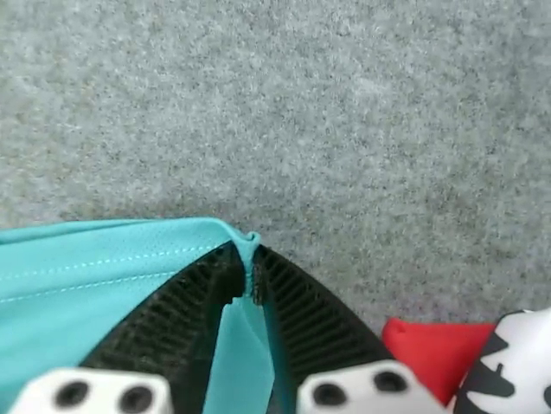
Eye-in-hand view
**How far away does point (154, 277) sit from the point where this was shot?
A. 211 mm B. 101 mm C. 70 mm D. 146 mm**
D. 146 mm

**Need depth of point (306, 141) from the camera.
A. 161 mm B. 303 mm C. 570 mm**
A. 161 mm

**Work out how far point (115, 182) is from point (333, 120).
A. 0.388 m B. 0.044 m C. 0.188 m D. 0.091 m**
D. 0.091 m

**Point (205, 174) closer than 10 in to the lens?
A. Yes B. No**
A. Yes

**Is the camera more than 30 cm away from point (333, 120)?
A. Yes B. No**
B. No

